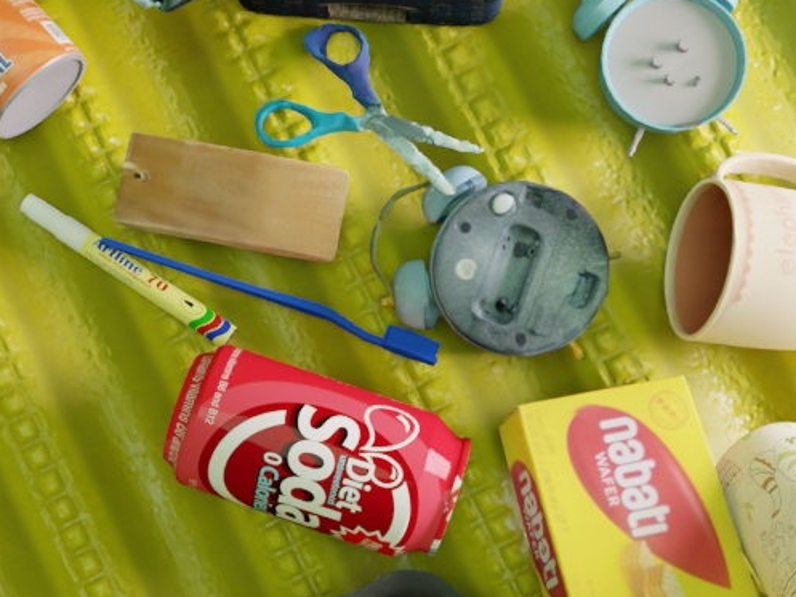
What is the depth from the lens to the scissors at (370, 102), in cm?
76.5
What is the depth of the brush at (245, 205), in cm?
77.0
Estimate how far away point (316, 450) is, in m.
0.699
